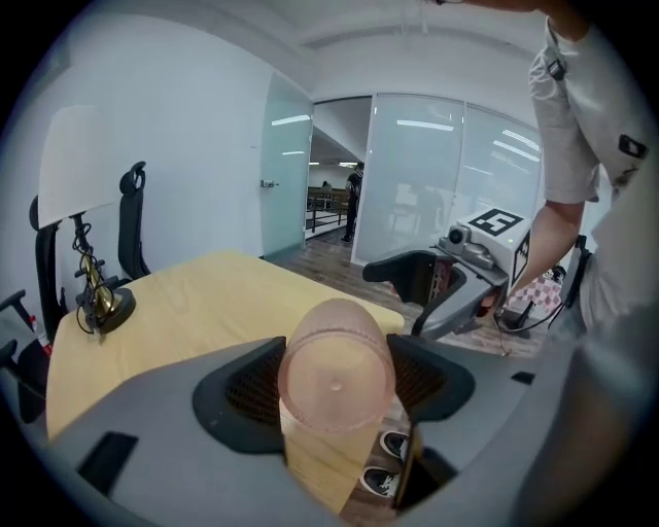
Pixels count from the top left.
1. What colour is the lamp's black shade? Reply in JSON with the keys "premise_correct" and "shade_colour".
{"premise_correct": false, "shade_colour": "white"}
2. Could you figure out which of the point at x=240, y=247 and the cup at x=337, y=360 is farther away?
The point at x=240, y=247
3. Would the point at x=341, y=246 be farther from the viewpoint than the point at x=280, y=203? Answer yes or no.
Yes
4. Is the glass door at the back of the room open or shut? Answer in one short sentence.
The glass door is open.
5. distance from camera to the point at x=387, y=168? No need to be exact.
~1.6 meters
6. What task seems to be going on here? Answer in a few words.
Holding a cup with a gripper
